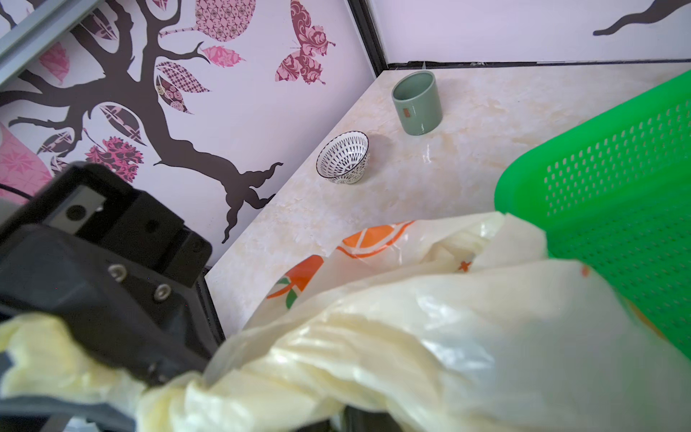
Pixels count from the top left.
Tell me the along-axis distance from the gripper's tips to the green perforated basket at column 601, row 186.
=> 18.4cm
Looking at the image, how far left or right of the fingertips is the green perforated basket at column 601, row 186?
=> right: 28.5cm
